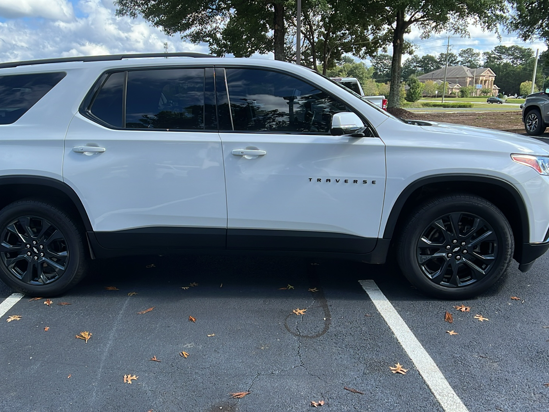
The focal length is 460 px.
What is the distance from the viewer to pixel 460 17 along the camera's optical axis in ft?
81.5

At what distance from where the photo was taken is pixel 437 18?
2243 centimetres

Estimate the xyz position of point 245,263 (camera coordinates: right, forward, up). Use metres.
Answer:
(-0.29, 4.58, -0.57)

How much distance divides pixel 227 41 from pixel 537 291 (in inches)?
993

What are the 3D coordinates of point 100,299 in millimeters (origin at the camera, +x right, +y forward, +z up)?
(-1446, 3758, -777)

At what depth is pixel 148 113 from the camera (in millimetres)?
3502

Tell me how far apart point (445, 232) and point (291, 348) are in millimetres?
1478

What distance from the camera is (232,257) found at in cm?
475

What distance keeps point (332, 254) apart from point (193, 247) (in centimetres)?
109

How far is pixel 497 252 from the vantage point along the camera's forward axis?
11.8 feet

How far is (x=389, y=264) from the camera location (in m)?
4.63

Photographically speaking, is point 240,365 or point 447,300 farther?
point 447,300

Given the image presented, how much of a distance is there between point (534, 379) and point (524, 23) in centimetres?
2212

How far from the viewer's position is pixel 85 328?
3270 millimetres

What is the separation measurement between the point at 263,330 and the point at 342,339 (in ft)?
1.78

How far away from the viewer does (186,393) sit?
2558 millimetres

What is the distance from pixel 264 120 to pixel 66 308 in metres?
2.16

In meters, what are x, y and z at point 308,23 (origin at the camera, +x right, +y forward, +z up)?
(2.24, 31.64, 12.38)

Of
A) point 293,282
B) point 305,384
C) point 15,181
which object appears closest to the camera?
point 305,384

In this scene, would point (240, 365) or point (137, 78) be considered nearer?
point (240, 365)

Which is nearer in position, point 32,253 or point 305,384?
point 305,384

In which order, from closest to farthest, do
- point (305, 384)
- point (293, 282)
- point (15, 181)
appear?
point (305, 384) < point (15, 181) < point (293, 282)

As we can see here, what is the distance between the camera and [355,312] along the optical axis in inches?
140
